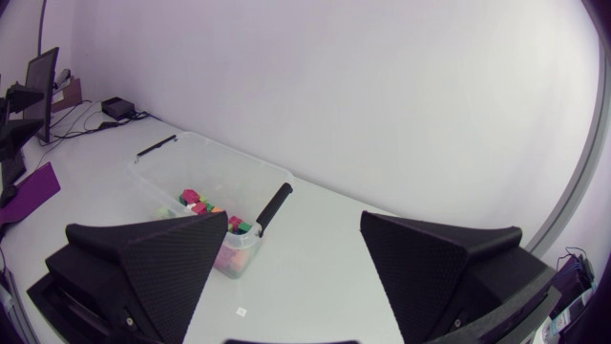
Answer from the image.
Measured from the camera, the closer of the spot at <227, 245> and the container located at <206, 177> is the spot at <227, 245>.
The range from the camera to the spot at <364, 148> is six hundred five millimetres.
Out of the spot at <474, 131> and the spot at <343, 181>, the one further from the camera is the spot at <343, 181>.
